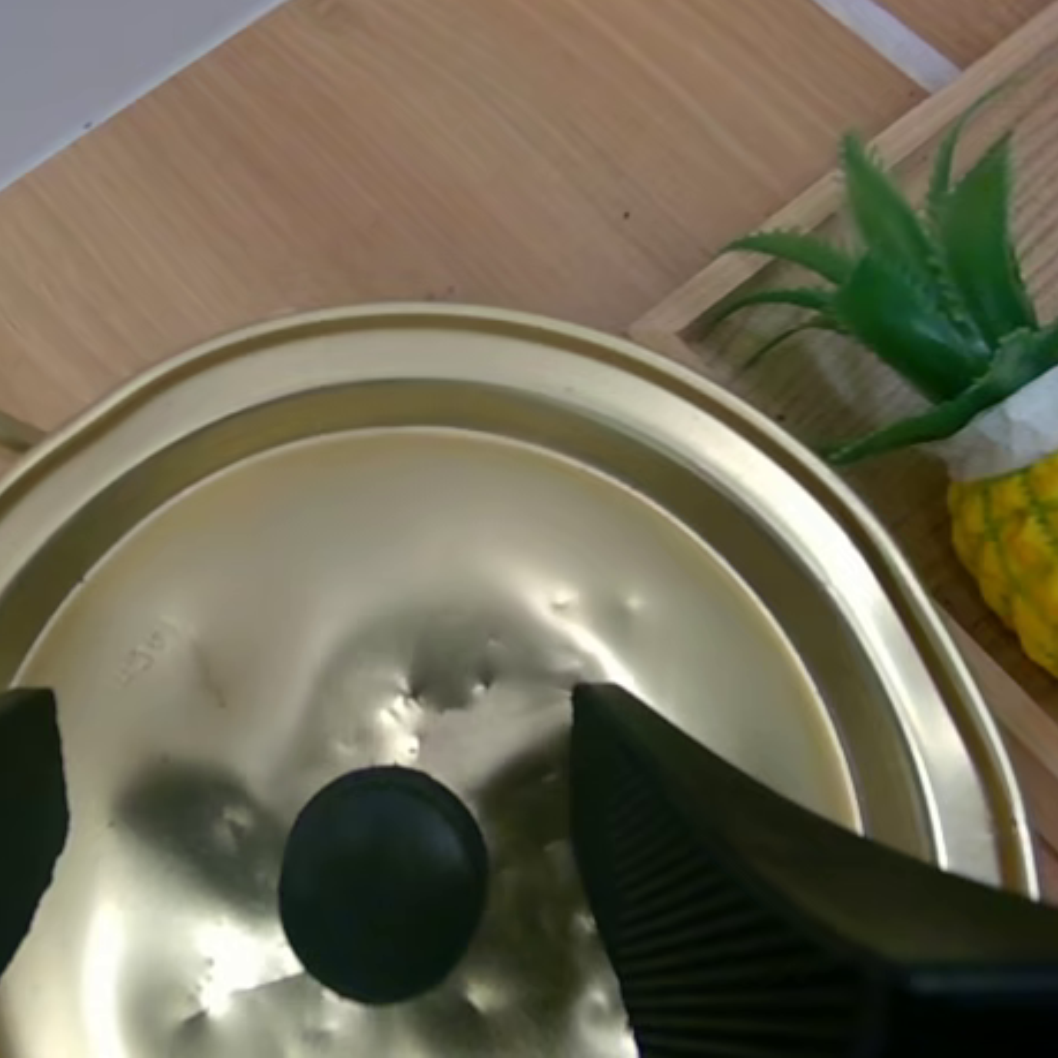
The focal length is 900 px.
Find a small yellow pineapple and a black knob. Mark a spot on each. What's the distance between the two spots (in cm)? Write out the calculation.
Small yellow pineapple: at (1026, 422), depth ≈ 15.8 cm
Black knob: at (381, 895), depth ≈ 9.9 cm
Offset across the image ≈ 12.7 cm
Depth offset = 15.8 - 9.9 = 5.9 cm
Total distance = √(offset across the image² + depth offset²) = √(12.7² + 5.9²) = 14.0 cm
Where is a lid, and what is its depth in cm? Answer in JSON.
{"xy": [351, 538], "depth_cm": 14.2}
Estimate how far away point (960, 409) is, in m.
0.162
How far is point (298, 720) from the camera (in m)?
0.131
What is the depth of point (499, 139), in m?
0.243
